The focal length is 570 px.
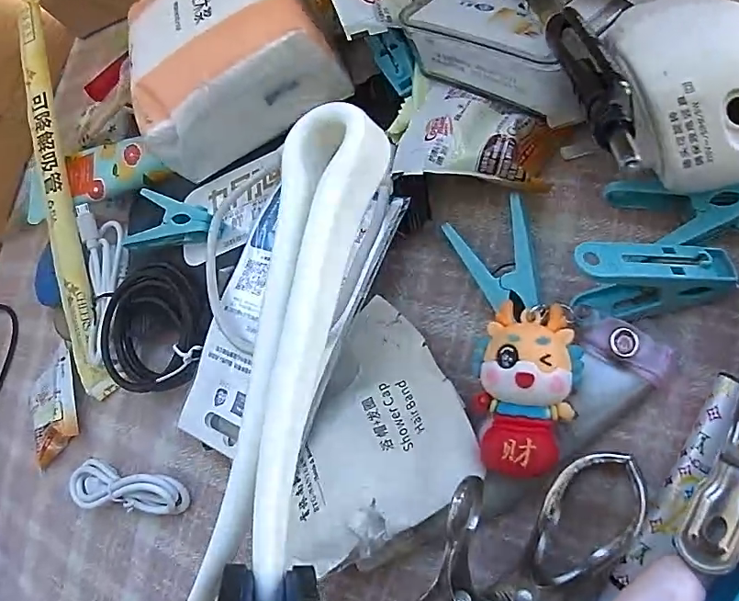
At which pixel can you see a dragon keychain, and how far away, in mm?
(522, 391), 144 mm

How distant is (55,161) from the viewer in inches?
9.45

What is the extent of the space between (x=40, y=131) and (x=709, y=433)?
29.3cm

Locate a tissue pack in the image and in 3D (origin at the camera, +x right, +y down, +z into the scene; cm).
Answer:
[231, 49], at (-4.4, -9.2, 18.5)

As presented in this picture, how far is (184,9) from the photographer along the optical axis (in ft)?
0.669

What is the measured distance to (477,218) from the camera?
0.184m

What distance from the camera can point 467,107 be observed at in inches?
6.90

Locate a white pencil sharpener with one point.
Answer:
[699, 87]

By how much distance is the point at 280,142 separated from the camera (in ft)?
0.716

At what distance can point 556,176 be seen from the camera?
174 mm

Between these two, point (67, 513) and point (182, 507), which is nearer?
point (182, 507)

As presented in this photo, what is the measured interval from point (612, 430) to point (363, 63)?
15.6 cm

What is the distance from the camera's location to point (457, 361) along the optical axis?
176 millimetres

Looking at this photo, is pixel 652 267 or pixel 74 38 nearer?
pixel 652 267

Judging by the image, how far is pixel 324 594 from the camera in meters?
0.172

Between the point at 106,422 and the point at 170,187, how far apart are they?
0.371ft

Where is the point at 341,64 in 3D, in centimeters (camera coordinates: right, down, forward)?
(-0.7, -8.8, 19.8)

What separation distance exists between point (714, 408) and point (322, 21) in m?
0.175

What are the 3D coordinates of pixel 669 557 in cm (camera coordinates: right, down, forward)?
(7.6, 5.6, 11.4)

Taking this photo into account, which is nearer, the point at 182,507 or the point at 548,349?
the point at 548,349
